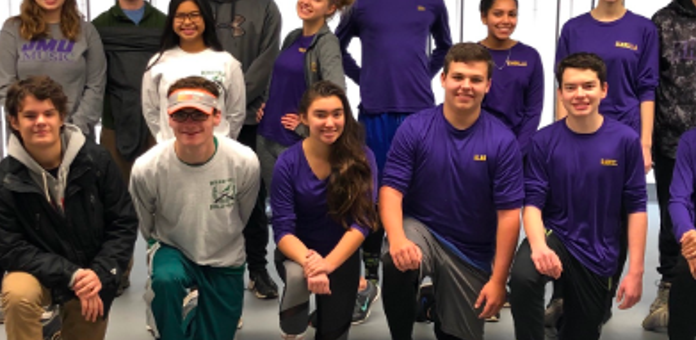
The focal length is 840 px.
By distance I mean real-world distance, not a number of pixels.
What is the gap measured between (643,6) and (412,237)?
366cm

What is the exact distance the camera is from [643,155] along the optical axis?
291 cm

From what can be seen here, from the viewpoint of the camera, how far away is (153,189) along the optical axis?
275cm

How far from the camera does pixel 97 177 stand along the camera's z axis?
2594 mm

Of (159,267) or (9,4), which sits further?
(9,4)

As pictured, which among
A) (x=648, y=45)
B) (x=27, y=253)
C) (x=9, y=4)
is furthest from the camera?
(x=9, y=4)

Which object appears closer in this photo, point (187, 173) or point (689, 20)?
point (187, 173)

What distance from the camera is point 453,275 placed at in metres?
2.81

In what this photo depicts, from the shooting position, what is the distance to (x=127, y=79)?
11.9ft

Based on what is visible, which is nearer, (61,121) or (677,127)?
(61,121)

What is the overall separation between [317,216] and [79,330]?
85 centimetres

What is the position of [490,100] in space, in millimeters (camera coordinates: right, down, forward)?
(572, -278, 3358)

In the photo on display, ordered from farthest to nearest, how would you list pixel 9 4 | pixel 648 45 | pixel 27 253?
pixel 9 4 > pixel 648 45 > pixel 27 253

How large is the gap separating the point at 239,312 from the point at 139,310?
0.88 metres

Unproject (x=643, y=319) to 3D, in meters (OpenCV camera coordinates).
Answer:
(1.21, 0.61, 3.40)

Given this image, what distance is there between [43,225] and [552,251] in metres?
1.58

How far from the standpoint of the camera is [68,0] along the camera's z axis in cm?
342

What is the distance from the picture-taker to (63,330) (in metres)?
2.66

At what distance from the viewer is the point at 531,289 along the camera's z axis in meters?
2.66

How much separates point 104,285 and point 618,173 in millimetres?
1682

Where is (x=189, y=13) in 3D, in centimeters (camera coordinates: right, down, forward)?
(-61, -60, 323)

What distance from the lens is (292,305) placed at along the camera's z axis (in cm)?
270

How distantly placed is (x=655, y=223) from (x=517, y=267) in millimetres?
2939
